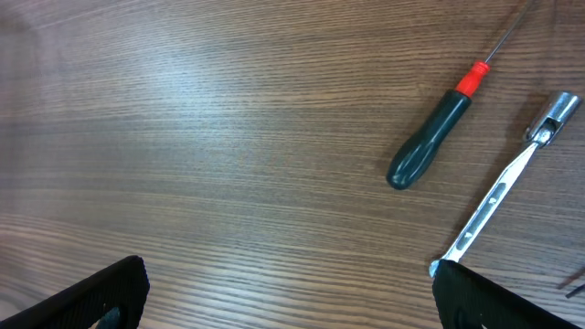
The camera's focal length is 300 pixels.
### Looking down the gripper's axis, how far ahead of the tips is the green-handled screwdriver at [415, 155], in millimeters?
That'd be 115 mm.

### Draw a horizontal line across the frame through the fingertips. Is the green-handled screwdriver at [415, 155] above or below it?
The green-handled screwdriver at [415, 155] appears above the fingertips in the frame.

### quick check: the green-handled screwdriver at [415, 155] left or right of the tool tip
Should be right.

